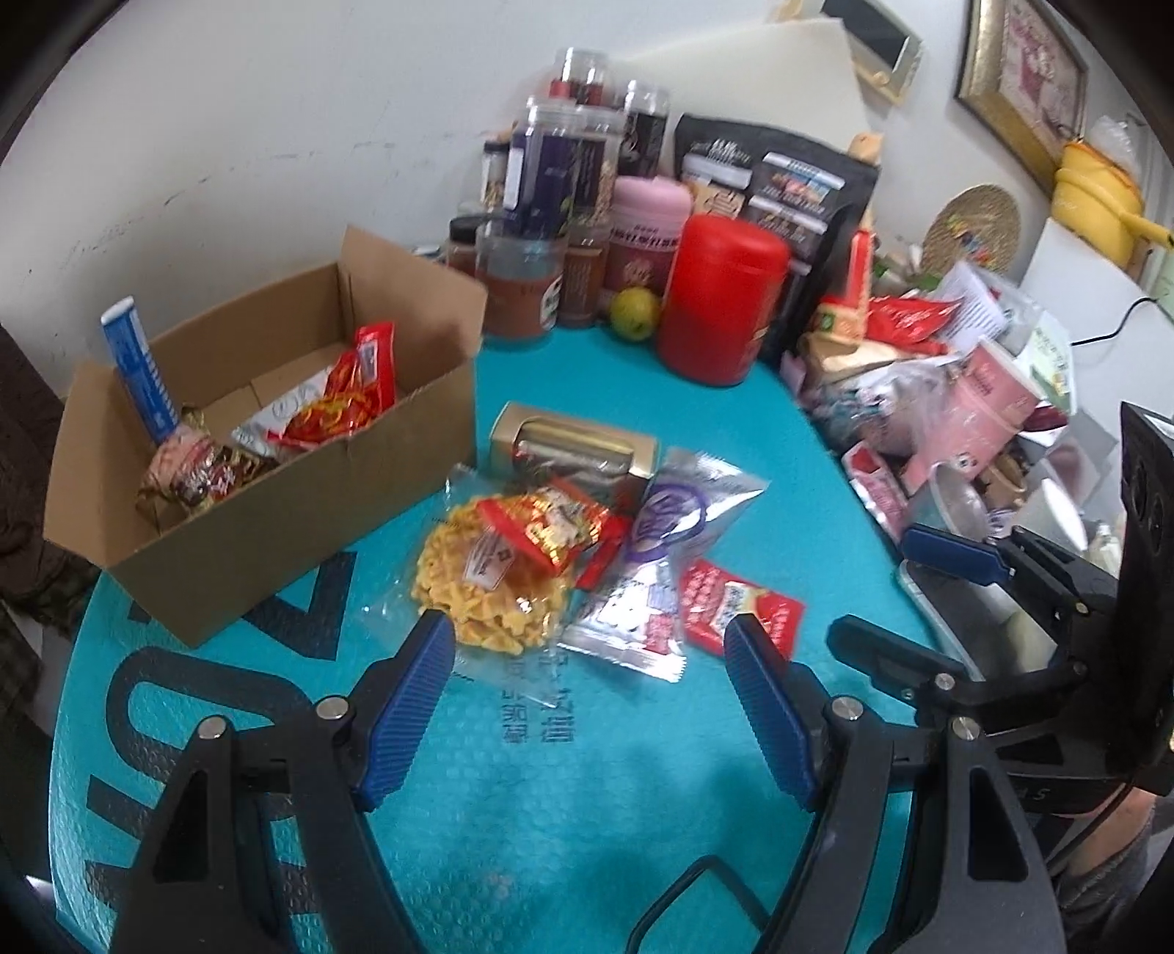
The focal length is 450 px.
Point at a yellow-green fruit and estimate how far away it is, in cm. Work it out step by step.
Location: (633, 310)
Opposite edges: (610, 305), (658, 321)
Size in pixels = √((658 - 610)² + (321 - 305)²) = 51 px
True size ≈ 5.0 cm
Distance = focal length × true size / size in pixels = 450 × 5.0 / 51 = 44.1 cm
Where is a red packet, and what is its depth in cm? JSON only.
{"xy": [715, 594], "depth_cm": 25.2}
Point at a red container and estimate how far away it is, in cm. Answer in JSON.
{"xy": [731, 266], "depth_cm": 32.5}
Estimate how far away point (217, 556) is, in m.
0.163
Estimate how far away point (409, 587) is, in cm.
23.4
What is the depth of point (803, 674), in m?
0.085
